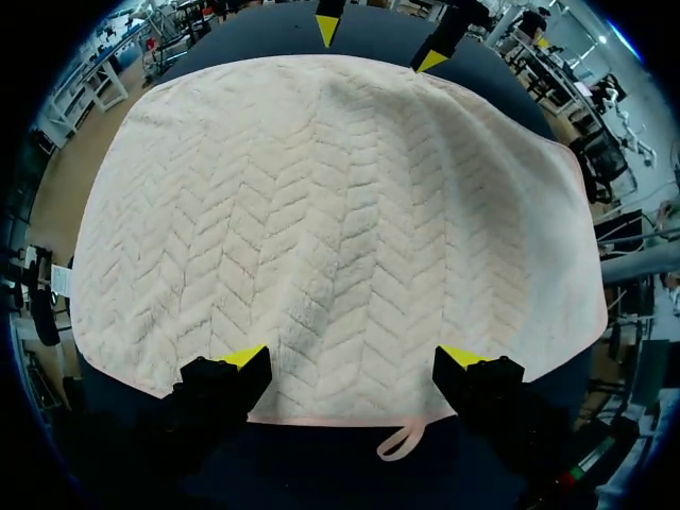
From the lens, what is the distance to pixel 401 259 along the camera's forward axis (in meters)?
0.139

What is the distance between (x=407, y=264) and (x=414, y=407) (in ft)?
0.318

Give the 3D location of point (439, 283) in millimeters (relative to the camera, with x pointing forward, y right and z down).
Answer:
(140, 60, 13)

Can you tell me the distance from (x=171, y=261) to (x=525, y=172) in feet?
1.091

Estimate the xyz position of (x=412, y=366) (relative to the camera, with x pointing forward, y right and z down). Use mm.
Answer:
(128, 40, 65)

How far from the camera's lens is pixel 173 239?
119 mm

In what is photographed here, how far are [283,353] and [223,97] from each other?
0.724ft

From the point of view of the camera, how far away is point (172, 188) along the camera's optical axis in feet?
0.404

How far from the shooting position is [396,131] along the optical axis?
157 millimetres

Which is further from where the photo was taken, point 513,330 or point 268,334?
point 513,330

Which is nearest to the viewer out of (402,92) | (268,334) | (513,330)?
(268,334)

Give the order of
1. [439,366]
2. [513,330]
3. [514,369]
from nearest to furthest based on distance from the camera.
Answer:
[514,369], [439,366], [513,330]

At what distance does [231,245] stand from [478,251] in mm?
172

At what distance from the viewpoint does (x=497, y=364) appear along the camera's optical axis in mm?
69

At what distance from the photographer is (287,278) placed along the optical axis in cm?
12.7

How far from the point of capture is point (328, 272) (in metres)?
0.131

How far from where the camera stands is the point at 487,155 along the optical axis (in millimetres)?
169

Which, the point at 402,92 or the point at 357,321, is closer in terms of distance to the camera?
the point at 357,321

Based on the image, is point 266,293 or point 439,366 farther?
point 266,293

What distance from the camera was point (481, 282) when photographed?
14.6 centimetres

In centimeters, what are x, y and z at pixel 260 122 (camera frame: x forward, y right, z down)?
(14.2, -6.9, -11.1)

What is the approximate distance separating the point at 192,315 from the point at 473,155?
253 millimetres

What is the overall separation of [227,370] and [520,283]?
0.687 feet
